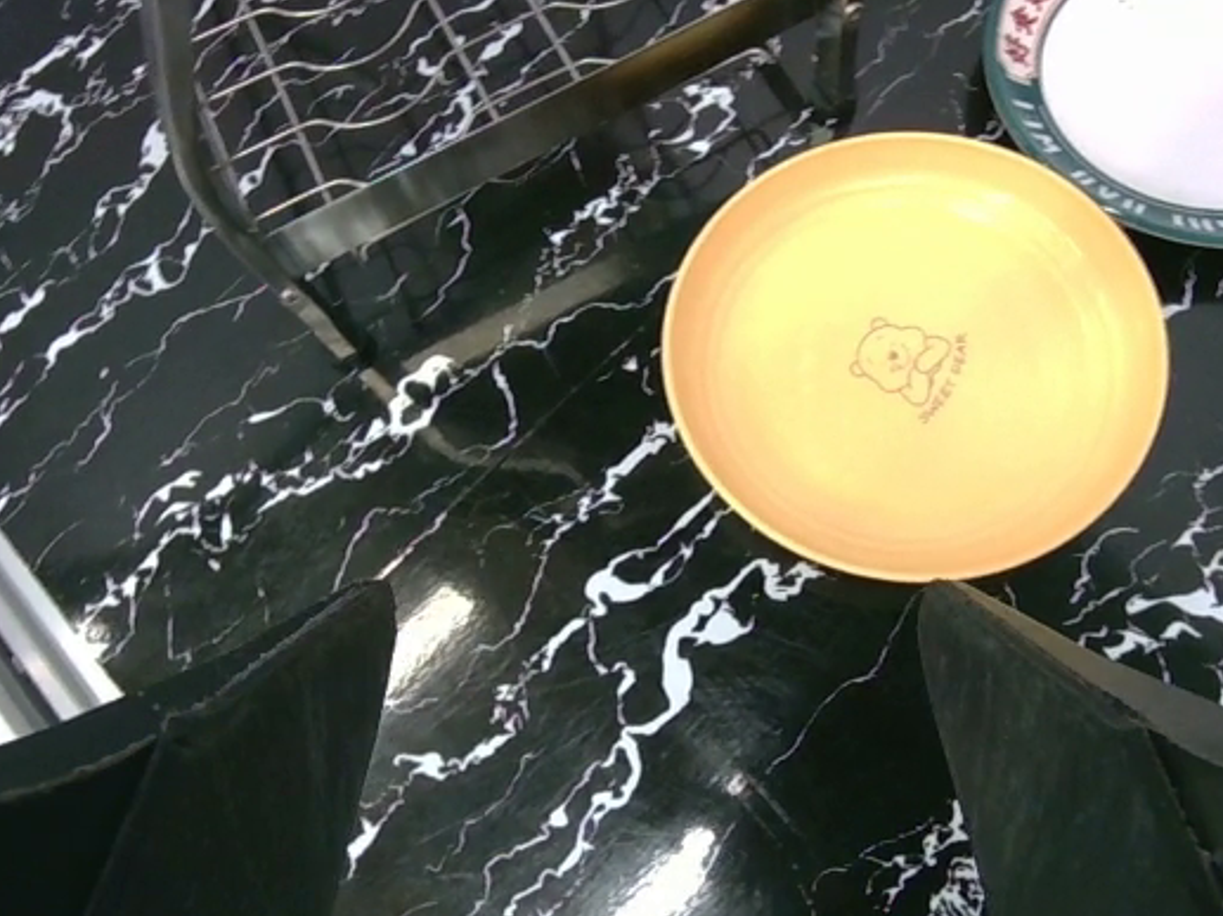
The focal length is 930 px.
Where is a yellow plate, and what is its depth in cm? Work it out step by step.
Location: (916, 342)
Endpoints: (670, 296), (1157, 417)
Size in the image = √((1157 − 670)² + (417 − 296)²) = 502 px
Real size ≈ 19.8 cm
Distance from the camera = focal length × real size / size in the image = 930 × 19.8 / 502 = 36.7 cm
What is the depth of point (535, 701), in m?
0.375
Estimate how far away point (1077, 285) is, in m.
0.387
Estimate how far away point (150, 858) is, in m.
0.079
